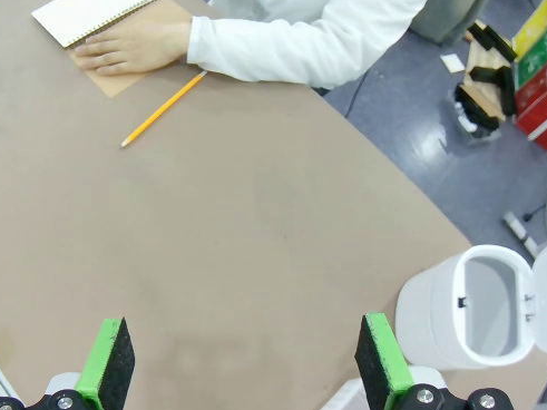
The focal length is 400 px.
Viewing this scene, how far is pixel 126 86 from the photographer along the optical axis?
1.845 feet

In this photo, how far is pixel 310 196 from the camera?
0.548 metres

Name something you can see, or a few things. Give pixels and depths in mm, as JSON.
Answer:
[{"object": "yellow pencil", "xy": [163, 107], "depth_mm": 551}, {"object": "small white bin", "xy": [480, 320], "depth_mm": 482}]

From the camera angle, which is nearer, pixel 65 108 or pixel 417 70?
pixel 65 108

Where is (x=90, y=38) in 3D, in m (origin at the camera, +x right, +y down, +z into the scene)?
(-0.290, -0.269, 0.566)

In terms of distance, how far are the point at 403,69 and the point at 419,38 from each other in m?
0.322

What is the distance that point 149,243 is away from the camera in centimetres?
48.3

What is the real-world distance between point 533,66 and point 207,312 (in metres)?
2.287

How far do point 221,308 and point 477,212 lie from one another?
1.585 metres

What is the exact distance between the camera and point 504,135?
190.9cm

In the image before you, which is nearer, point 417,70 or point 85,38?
point 85,38

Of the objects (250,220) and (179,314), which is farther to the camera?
(250,220)

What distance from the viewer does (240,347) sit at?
45.7 centimetres

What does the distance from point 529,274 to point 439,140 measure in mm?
1525

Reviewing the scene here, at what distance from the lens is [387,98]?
1830mm

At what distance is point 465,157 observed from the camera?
1795 millimetres

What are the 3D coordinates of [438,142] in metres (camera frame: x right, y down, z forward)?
(0.781, -0.297, 1.794)

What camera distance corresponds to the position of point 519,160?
187.0cm
